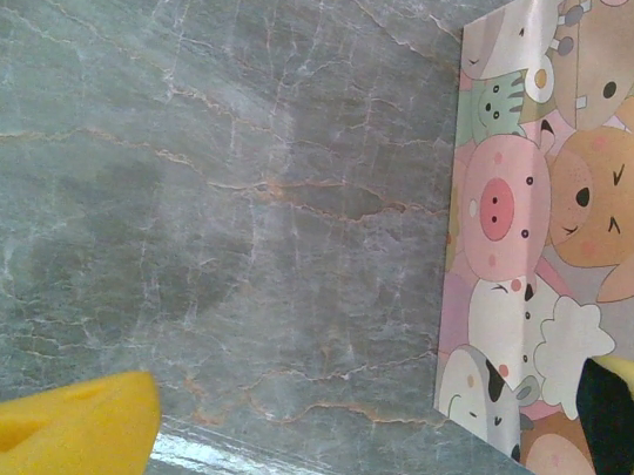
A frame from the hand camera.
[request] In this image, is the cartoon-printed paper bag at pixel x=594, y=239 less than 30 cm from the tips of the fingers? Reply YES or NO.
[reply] YES
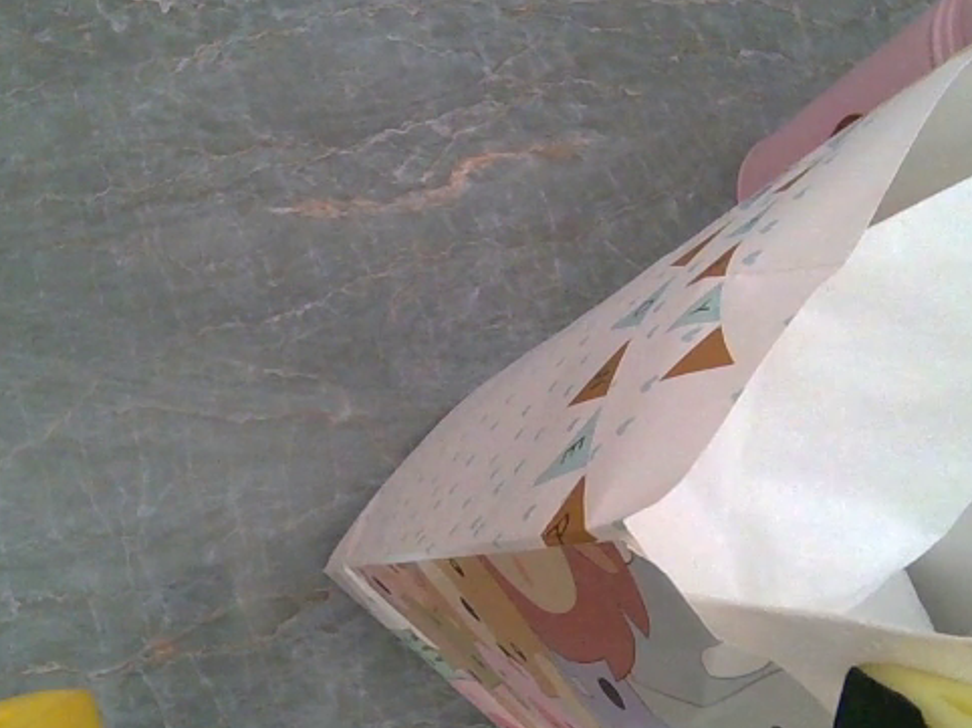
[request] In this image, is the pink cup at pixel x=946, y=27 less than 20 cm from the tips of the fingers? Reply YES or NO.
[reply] NO
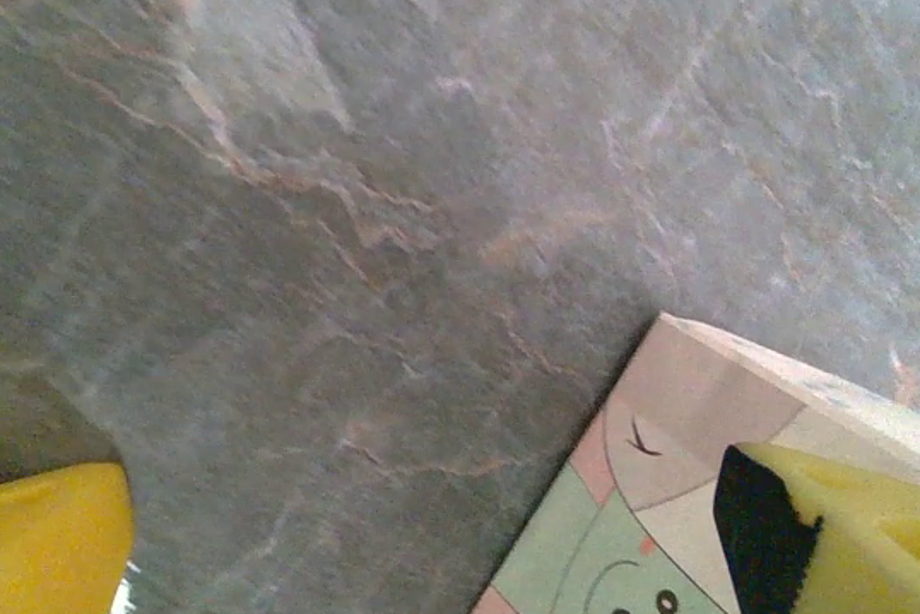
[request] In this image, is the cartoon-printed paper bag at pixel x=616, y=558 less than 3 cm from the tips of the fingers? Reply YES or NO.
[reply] NO
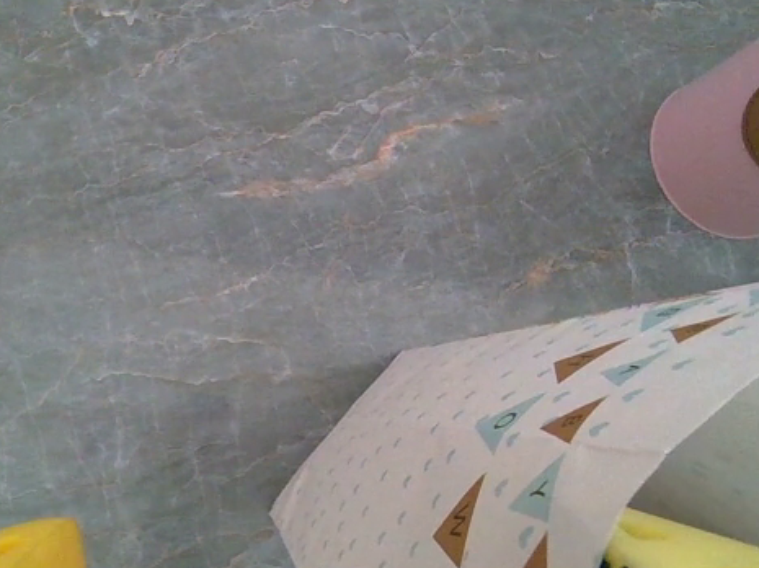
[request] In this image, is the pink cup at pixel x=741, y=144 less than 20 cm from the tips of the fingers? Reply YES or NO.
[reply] NO
